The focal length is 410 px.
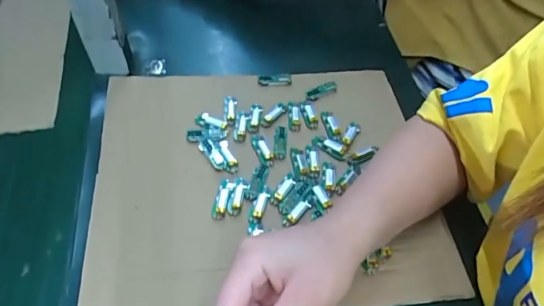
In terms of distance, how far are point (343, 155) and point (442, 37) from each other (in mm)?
318

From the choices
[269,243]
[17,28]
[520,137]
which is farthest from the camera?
[17,28]

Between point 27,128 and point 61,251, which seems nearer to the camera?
point 61,251

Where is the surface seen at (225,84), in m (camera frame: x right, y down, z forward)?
(-0.059, -0.086, 0.514)

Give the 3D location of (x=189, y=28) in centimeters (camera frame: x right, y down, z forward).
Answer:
(-11.9, -18.1, 59.4)

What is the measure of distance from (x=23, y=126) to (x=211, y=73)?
0.759 feet

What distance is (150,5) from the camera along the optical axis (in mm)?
594

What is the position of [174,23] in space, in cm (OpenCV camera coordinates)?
(-13.9, -18.4, 58.1)

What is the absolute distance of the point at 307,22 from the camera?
24.59 inches

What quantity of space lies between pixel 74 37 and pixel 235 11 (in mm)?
263

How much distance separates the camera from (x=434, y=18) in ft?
2.038

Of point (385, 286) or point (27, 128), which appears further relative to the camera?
point (27, 128)

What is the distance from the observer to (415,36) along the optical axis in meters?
0.638

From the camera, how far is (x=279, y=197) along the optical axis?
41.4cm

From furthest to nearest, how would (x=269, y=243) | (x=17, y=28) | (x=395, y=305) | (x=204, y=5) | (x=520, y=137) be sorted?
(x=204, y=5) → (x=17, y=28) → (x=395, y=305) → (x=520, y=137) → (x=269, y=243)

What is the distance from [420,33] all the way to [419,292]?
1.355 ft

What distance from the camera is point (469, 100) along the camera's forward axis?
339 millimetres

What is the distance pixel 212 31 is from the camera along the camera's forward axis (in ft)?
1.986

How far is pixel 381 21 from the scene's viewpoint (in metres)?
0.607

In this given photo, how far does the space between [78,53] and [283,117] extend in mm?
246

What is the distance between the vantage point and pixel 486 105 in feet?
1.076

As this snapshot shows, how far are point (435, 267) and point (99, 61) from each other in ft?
1.399

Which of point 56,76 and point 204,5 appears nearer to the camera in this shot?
point 56,76
